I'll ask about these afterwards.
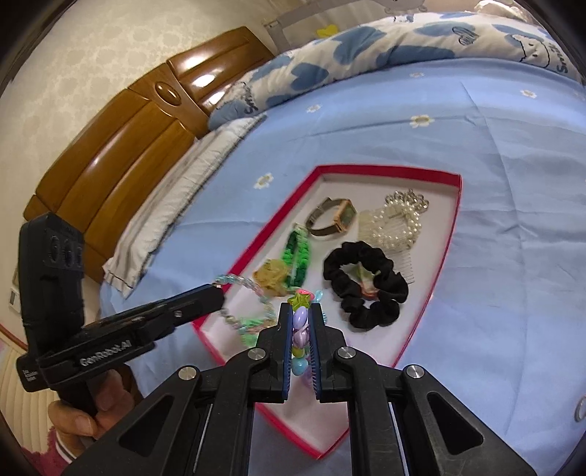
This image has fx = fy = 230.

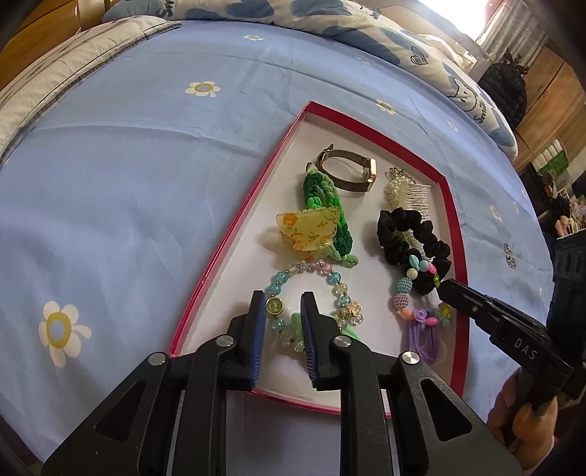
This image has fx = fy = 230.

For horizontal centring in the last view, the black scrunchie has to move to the left.
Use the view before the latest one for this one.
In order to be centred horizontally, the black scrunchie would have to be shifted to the left.
